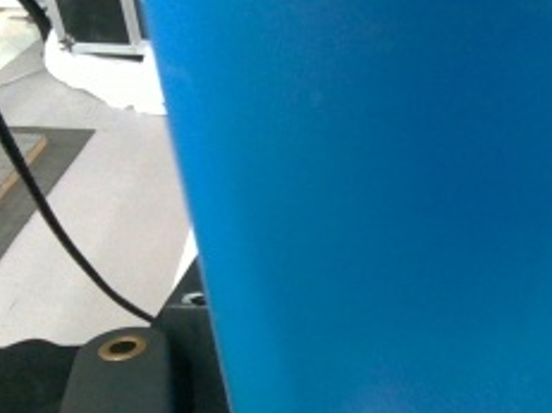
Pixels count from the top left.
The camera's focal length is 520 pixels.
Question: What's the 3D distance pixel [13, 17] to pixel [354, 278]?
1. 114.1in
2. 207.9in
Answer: 1

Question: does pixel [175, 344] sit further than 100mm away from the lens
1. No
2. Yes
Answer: 1

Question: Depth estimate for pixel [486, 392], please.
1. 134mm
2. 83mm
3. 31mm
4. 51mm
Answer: 4

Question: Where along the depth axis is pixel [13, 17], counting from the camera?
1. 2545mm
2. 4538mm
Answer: 1

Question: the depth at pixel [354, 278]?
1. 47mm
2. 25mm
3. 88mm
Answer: 1

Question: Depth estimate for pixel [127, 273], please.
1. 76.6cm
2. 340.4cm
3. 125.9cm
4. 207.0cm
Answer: 3

